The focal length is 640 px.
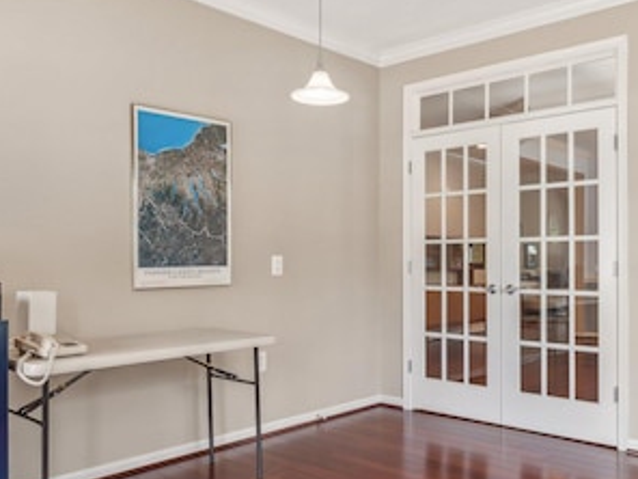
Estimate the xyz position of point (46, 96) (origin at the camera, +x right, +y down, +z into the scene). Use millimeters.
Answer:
(-1269, -667, 3182)

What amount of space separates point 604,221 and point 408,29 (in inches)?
72.2

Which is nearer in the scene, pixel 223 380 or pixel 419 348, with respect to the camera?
pixel 223 380

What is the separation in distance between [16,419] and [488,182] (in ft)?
9.97

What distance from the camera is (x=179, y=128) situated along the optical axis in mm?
3660

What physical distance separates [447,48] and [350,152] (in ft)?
3.23

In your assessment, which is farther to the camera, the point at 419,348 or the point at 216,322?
the point at 419,348

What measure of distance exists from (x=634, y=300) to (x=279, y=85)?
2539mm

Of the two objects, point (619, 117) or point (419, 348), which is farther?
point (419, 348)

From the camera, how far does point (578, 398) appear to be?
375cm

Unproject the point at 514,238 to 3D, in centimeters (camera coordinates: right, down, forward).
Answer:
(128, 0, 410)

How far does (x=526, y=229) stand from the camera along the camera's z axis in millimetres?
4043

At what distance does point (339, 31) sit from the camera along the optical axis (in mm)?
4447

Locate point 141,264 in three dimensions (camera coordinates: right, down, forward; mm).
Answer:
(-924, 138, 3474)

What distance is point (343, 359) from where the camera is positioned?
4.57 metres

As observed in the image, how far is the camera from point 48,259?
3.16 metres

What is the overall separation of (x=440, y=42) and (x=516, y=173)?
3.66 ft

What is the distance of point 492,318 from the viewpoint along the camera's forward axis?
4.18m

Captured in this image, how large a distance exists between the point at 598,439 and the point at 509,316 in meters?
0.92

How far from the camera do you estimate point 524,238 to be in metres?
4.05

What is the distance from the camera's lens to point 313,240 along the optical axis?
4.40 metres
